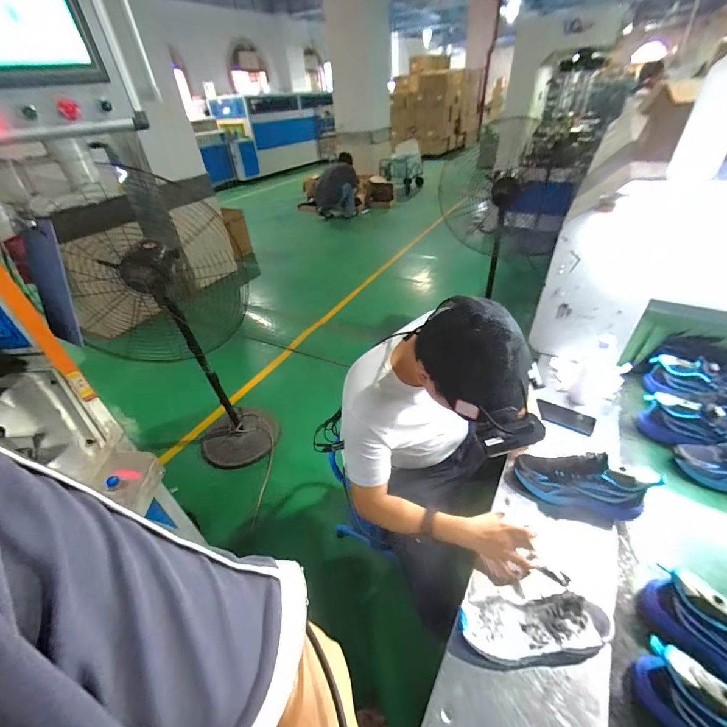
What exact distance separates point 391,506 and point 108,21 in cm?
119.9

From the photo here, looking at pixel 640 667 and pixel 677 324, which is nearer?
pixel 640 667

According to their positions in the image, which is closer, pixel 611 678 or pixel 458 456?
pixel 611 678

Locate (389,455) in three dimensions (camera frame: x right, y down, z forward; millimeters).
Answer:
(57, 203, 762)

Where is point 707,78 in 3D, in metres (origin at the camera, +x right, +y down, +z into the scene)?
(0.759, -0.629, 0.758)

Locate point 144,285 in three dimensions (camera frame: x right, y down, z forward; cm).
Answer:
(-76.5, -27.4, 120.3)

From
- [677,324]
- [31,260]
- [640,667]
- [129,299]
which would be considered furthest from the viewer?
[129,299]

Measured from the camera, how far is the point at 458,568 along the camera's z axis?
125.5cm

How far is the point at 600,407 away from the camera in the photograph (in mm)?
1031

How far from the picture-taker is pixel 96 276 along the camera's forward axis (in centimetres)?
113.9

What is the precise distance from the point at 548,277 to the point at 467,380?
72.8cm

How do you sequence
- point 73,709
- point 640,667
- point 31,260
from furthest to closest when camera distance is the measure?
point 31,260 → point 640,667 → point 73,709

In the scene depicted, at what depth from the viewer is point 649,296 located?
1005 millimetres

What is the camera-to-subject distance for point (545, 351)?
1218mm

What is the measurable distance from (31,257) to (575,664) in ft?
4.940

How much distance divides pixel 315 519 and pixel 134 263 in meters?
1.212

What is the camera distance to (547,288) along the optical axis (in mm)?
1123

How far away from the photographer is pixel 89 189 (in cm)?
97.8

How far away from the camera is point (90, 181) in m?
0.932

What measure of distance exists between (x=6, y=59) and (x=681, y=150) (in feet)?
4.950

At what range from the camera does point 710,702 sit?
0.480 m

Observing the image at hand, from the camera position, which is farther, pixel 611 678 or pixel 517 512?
pixel 517 512

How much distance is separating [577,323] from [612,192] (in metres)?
0.392
